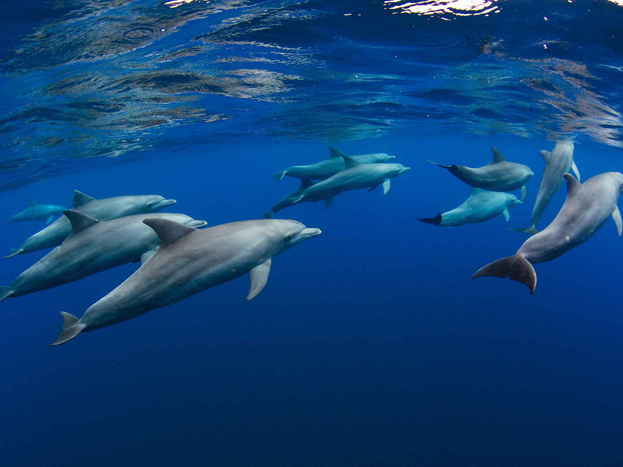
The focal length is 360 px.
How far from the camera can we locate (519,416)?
11640 millimetres

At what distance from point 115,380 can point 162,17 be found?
1351 centimetres

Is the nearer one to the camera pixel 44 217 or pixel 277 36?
pixel 277 36

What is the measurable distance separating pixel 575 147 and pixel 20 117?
42515 mm

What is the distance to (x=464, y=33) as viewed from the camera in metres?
10.5

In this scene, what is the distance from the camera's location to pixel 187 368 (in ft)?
48.8

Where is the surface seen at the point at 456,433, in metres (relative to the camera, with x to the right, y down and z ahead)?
(4.38, 6.06, 11.06)

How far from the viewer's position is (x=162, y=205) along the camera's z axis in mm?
7309

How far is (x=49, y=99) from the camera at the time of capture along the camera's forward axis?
13.6 metres

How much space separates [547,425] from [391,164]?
9.43m

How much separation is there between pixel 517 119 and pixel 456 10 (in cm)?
1740

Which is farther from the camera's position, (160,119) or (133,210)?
(160,119)

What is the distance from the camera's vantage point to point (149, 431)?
1175 cm

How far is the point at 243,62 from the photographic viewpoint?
1279 centimetres

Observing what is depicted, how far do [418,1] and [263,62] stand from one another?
6031 millimetres

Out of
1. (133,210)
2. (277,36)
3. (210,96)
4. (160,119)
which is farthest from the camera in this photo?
(160,119)

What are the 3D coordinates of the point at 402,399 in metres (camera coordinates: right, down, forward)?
(3.10, 5.68, 12.46)

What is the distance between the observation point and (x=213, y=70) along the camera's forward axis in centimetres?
1333

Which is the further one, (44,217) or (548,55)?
(44,217)

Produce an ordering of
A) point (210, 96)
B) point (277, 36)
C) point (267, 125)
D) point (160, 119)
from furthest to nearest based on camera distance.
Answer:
point (267, 125)
point (160, 119)
point (210, 96)
point (277, 36)

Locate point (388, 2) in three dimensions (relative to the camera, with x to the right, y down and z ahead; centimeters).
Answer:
(186, -563, 886)

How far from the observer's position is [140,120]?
66.2ft

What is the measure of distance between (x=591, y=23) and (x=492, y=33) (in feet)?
7.53
